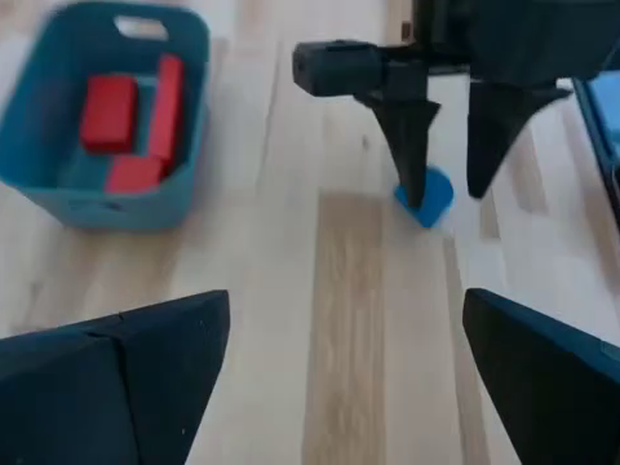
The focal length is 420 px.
Depth estimate for pixel (167, 160), please.
Answer: Pixel (167, 160) sits about 26.7 cm away.
Could you estimate how far pixel (47, 252) is from the camera?
Answer: I'd estimate 26.0 cm.
Pixel (288, 323): less than 60 cm from camera? Reply YES or NO.
Answer: YES
Quick one: depth of pixel (149, 389)?
Answer: Somewhere near 6.6 cm.
distance from camera to pixel (536, 305)?
Answer: It's roughly 28.3 cm from the lens.
